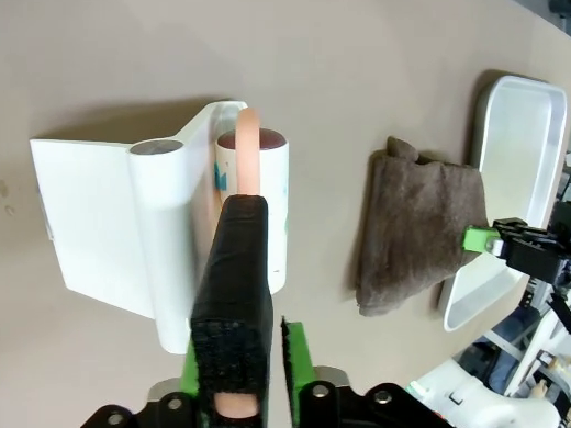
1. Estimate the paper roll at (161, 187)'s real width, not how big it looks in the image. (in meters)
Roughly 0.023 m.
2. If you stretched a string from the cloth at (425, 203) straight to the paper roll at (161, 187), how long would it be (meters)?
Roughly 0.279 m.
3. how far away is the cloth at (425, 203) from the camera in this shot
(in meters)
Roughly 0.347 m.
